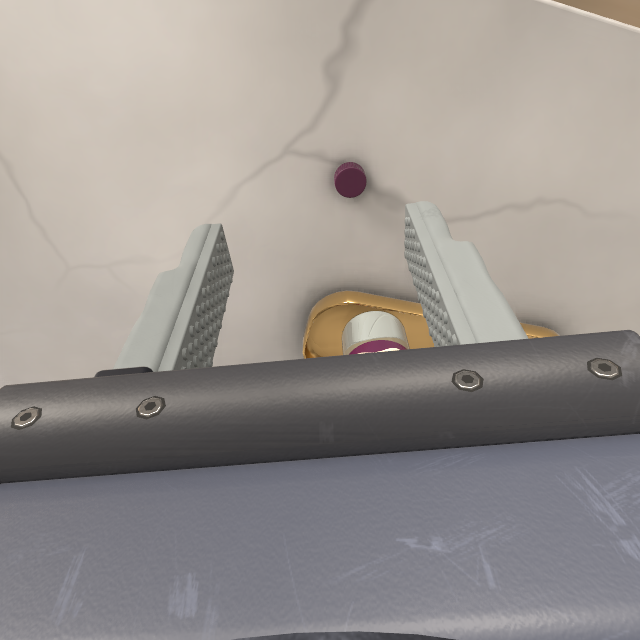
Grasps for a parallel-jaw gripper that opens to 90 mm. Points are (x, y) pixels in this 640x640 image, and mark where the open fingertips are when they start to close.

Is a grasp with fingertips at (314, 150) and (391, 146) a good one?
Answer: No

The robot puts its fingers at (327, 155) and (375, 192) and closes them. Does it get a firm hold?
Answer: Yes

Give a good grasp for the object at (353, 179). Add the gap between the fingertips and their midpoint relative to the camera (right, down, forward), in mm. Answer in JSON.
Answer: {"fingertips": [[324, 183], [375, 171]], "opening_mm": 54, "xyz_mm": [31, -149, 481]}

